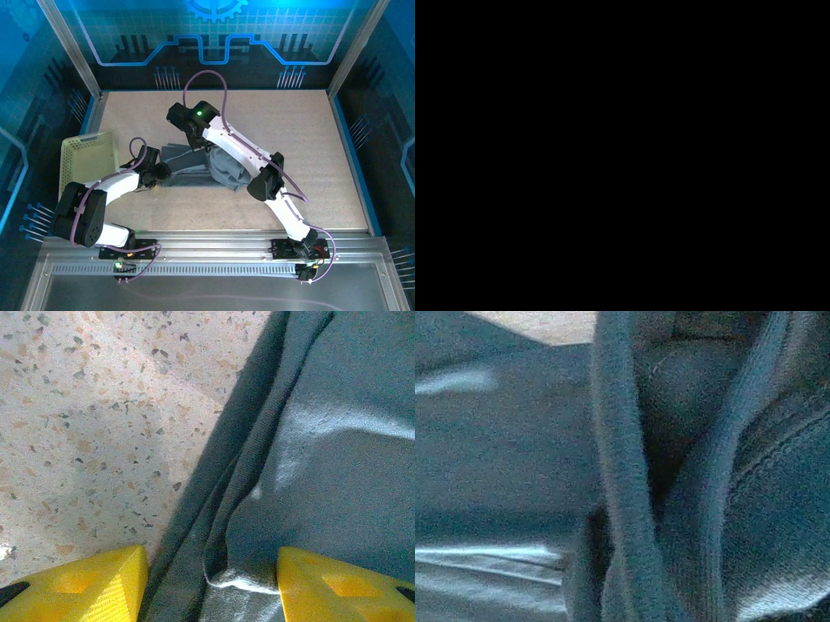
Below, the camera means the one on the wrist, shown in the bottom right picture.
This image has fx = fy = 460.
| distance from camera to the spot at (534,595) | 26.2 cm |
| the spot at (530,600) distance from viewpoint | 26.2 cm |
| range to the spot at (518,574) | 26.0 cm |
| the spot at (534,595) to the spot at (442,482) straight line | 8.1 cm |
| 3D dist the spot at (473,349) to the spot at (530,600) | 14.1 cm |
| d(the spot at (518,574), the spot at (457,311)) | 14.5 cm |
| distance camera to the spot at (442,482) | 25.0 cm |
